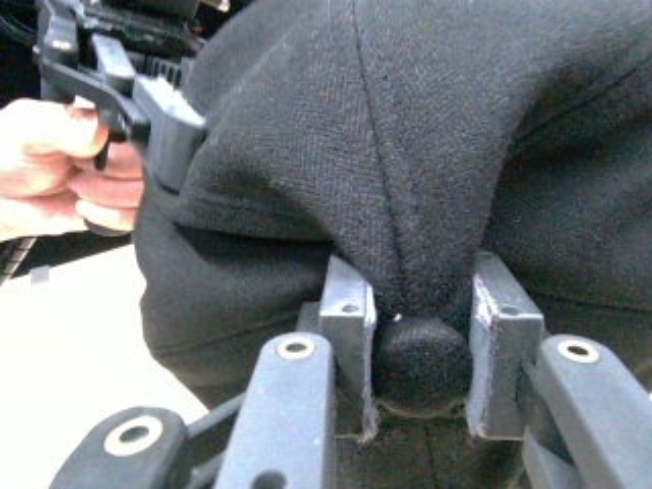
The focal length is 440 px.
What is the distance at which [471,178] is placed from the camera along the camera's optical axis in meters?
0.082

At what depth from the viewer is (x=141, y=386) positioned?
38.1cm

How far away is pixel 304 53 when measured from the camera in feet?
0.296

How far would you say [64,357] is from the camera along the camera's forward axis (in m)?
0.424

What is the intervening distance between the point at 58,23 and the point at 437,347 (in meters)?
0.203

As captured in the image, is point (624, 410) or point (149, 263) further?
point (149, 263)

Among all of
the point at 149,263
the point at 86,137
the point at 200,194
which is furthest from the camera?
the point at 86,137

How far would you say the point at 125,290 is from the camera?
52.0cm

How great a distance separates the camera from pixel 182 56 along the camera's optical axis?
227 millimetres

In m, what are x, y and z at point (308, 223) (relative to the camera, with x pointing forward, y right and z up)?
(0.104, -0.004, 0.005)

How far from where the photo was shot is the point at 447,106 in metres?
0.083

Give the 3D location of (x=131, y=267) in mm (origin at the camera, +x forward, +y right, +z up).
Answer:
(564, -236, -29)

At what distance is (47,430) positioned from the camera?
34.9 centimetres

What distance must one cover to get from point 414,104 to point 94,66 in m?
0.170

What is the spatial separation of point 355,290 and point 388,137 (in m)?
0.030

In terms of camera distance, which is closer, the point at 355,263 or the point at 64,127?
the point at 355,263

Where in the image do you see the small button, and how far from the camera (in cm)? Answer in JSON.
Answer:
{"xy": [418, 357], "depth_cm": 8.0}

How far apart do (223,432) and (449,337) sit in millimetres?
42
